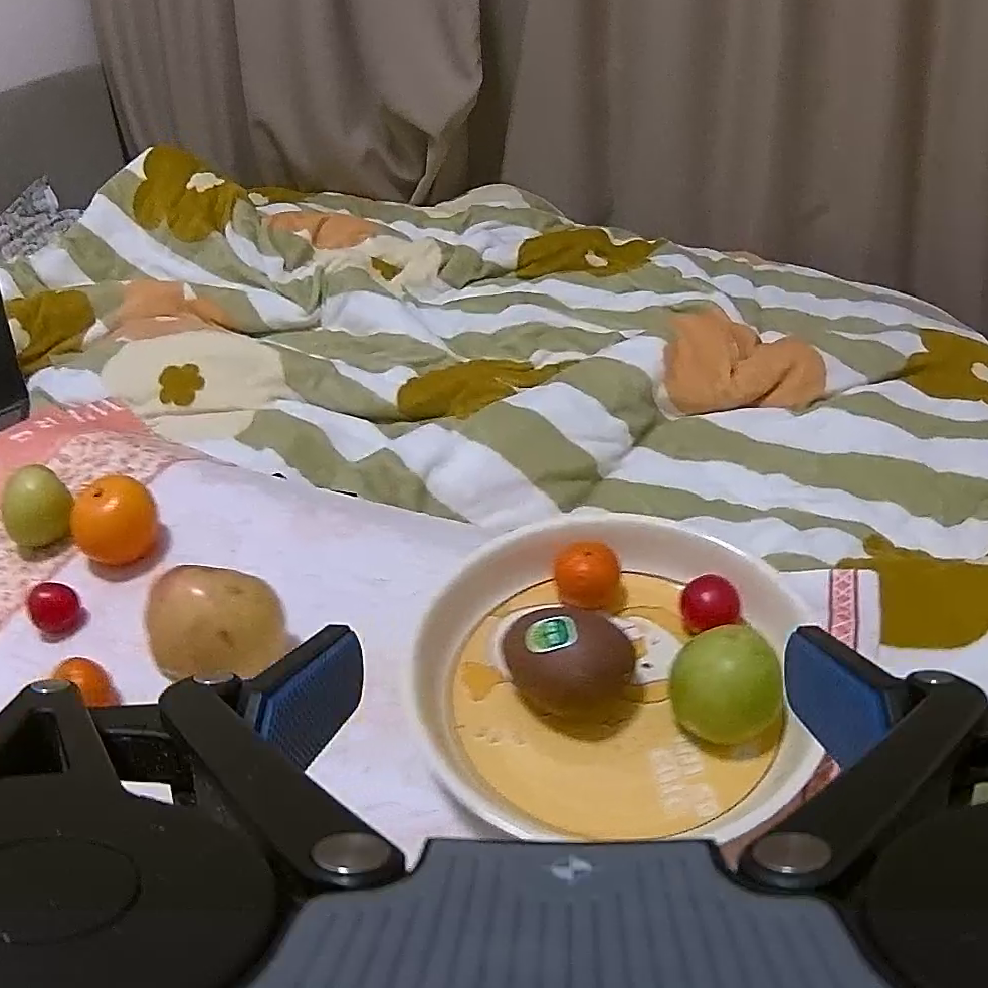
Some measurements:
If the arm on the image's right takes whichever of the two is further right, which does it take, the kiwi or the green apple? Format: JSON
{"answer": "the green apple"}
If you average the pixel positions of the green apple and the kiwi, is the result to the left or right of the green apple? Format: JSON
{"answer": "left"}
